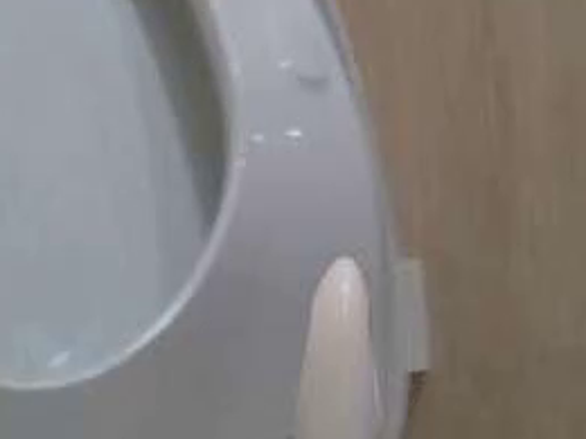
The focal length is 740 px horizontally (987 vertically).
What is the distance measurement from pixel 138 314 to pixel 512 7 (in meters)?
0.482

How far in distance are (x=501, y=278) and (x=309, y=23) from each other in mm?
374

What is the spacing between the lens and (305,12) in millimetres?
400

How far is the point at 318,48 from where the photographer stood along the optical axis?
387 millimetres

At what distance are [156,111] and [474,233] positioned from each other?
409 millimetres

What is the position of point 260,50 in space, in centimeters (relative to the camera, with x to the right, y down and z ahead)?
(-1.7, -6.4, 37.4)

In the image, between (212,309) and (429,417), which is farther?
(429,417)

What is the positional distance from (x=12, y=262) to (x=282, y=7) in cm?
16.9

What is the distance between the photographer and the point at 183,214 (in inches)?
15.45

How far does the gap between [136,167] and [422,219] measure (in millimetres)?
441

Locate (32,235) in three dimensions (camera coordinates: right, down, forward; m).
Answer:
(-0.126, 0.006, 0.354)

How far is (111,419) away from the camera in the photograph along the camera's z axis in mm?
291

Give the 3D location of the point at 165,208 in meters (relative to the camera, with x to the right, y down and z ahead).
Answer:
(-0.069, -0.004, 0.394)

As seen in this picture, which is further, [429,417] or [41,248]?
[429,417]

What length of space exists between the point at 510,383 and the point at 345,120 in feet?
1.256

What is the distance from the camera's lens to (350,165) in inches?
14.59

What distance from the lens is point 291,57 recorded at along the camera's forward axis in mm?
378

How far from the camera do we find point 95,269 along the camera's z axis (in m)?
0.365

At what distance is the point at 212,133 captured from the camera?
39.6 centimetres

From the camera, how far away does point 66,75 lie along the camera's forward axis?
39.2 centimetres
